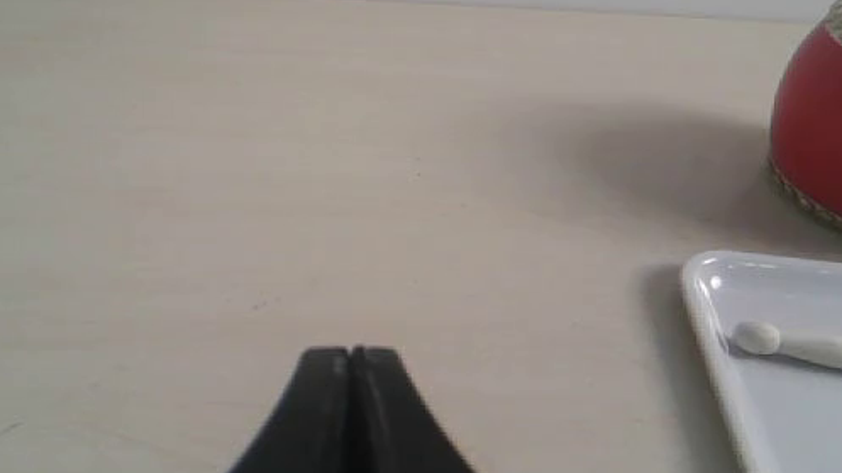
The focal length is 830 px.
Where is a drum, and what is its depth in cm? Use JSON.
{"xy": [836, 122], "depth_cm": 43.2}
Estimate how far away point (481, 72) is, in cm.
58.3
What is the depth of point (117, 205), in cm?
43.2
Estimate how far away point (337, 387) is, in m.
0.101
